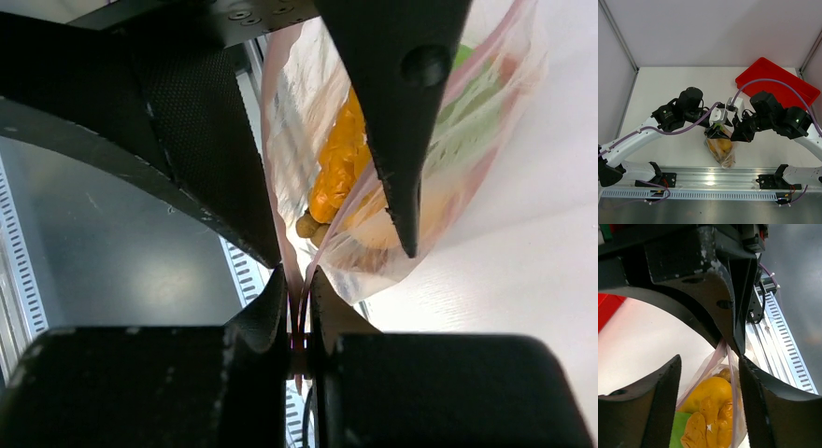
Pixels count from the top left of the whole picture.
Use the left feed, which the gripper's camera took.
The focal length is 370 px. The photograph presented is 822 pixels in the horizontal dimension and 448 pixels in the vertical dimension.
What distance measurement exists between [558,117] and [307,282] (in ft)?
1.267

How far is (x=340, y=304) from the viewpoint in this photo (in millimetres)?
100

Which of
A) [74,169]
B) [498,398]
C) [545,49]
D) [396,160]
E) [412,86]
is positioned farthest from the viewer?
[74,169]

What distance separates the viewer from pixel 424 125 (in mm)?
81

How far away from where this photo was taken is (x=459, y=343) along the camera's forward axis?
33 mm

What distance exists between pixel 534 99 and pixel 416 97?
389mm

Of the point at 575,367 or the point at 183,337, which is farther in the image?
the point at 575,367

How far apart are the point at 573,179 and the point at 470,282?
14.8 cm

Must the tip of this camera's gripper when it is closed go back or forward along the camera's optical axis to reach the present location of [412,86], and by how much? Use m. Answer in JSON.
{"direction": "back", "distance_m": 0.079}

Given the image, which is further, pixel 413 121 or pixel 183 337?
pixel 413 121

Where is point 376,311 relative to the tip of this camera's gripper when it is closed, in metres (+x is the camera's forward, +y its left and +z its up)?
(0.287, -0.088, -0.086)

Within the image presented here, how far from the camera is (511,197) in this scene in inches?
15.29

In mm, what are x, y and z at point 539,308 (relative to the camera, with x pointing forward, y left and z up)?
(385, -252, -87)

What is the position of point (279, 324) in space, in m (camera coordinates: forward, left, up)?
(0.085, 0.005, -0.023)

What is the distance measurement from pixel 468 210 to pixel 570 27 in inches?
8.18

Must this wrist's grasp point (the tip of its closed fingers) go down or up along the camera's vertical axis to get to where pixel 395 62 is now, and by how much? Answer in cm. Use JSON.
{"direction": "up", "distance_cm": 4.6}

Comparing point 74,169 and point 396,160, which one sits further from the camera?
point 74,169

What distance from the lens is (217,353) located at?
3.3cm

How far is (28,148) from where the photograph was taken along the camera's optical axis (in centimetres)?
57.4

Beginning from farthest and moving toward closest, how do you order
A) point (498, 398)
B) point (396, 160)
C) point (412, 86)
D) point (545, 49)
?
point (545, 49), point (396, 160), point (412, 86), point (498, 398)

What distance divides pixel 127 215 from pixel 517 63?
1.734 ft

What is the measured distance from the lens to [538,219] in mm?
382

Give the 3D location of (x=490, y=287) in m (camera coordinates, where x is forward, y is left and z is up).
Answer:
(0.398, -0.205, -0.067)

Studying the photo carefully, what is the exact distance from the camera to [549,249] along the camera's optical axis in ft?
1.248

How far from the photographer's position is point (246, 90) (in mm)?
469

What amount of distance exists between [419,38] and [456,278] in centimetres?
39.0

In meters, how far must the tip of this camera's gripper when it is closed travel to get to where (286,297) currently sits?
0.044
